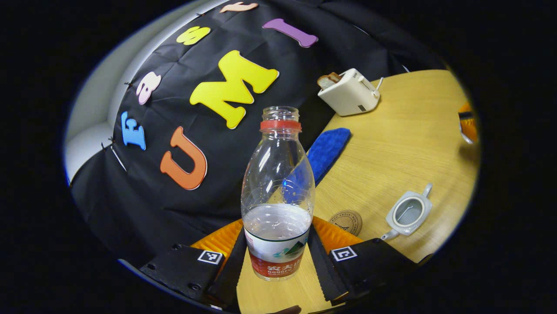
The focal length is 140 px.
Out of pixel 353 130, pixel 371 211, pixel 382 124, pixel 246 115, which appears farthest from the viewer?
pixel 246 115

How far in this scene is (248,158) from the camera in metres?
0.558

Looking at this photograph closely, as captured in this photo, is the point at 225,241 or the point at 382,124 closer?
the point at 225,241

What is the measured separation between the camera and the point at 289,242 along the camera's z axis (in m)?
0.084

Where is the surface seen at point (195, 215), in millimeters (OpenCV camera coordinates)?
(-466, 351, 629)

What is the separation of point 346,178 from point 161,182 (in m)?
0.859

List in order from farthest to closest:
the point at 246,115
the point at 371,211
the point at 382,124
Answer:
the point at 246,115 → the point at 382,124 → the point at 371,211

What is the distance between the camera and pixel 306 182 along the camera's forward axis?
92mm

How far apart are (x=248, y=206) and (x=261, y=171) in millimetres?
31

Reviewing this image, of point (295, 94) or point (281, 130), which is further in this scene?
point (295, 94)

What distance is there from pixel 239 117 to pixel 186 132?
26.4 cm

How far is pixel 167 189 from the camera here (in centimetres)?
56.9

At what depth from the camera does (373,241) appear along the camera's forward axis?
6.3 centimetres

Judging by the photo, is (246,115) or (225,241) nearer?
(225,241)

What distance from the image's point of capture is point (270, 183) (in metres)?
0.086

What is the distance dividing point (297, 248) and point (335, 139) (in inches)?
17.10

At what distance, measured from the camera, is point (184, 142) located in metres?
0.532

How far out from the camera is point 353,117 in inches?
19.42

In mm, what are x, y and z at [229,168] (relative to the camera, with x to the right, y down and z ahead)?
(-206, 40, 564)

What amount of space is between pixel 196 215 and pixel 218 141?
493mm

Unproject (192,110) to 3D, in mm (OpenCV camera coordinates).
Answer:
(-383, -250, 498)

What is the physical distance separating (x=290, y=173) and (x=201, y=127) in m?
0.576

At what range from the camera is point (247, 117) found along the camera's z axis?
525 millimetres
